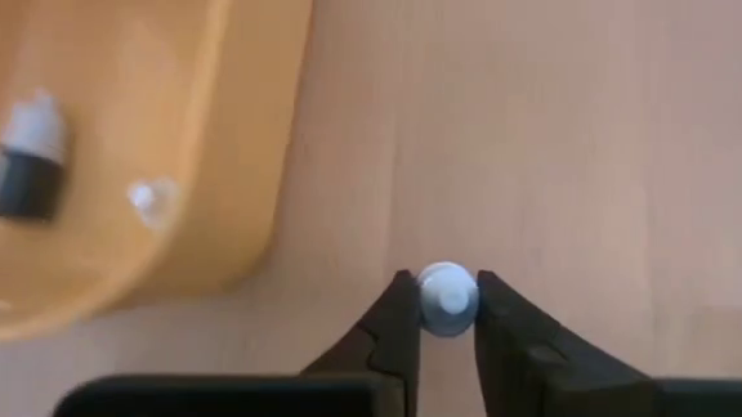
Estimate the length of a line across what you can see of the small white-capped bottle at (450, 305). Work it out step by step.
Real size ≈ 1.7 cm
Endpoints: (446, 261), (453, 335)
Size in the image = √((453 - 446)² + (335 - 261)²) = 74 px
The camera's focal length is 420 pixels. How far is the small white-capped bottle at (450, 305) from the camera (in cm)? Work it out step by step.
Distance = focal length × real size / size in the image = 420 × 1.7 / 74 = 9.6 cm
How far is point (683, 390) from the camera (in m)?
0.035
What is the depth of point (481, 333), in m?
0.087
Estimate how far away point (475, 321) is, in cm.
9.2
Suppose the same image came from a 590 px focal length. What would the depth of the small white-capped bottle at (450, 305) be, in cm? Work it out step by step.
Distance = focal length × real size / size in the image = 590 × 1.7 / 74 = 13.6 cm
